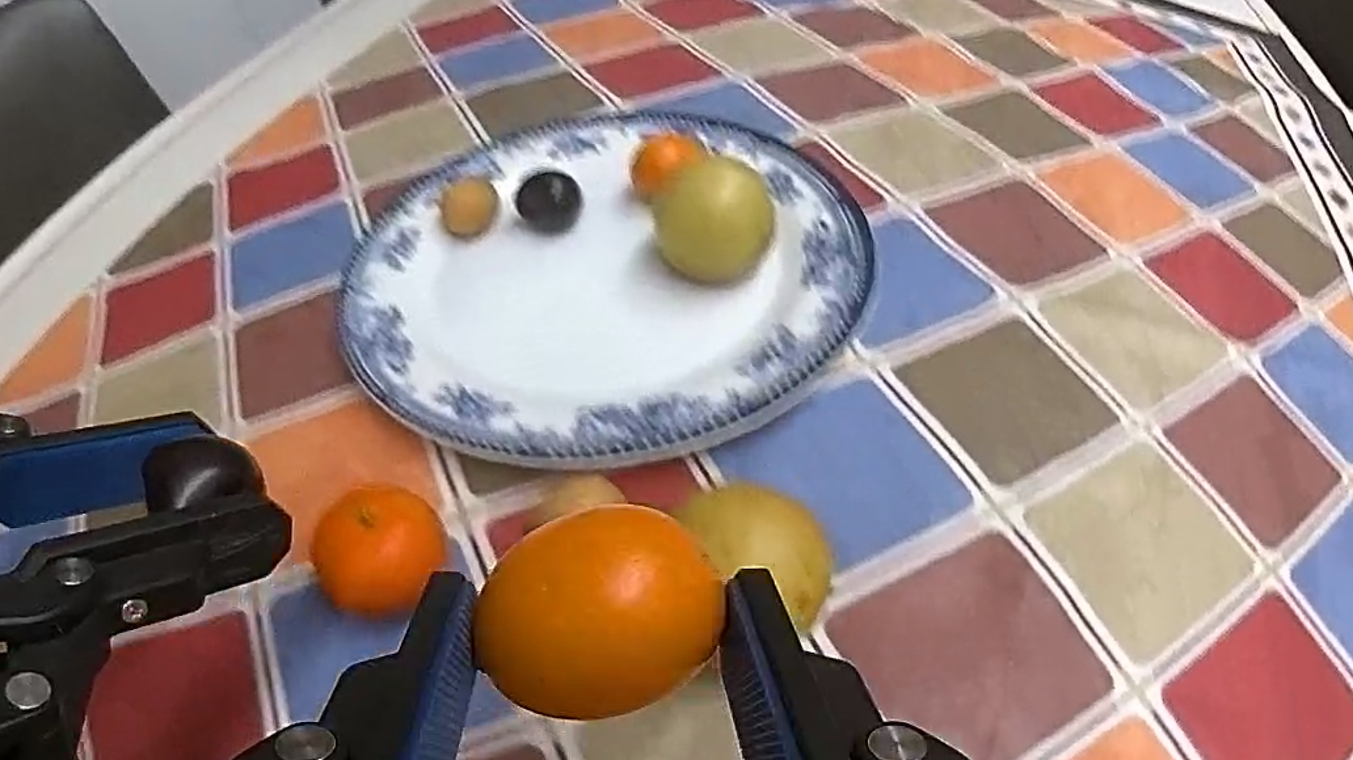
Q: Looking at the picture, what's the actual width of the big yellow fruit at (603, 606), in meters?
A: 0.036 meters
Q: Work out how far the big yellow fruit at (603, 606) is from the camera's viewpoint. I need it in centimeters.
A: 10.7 centimeters
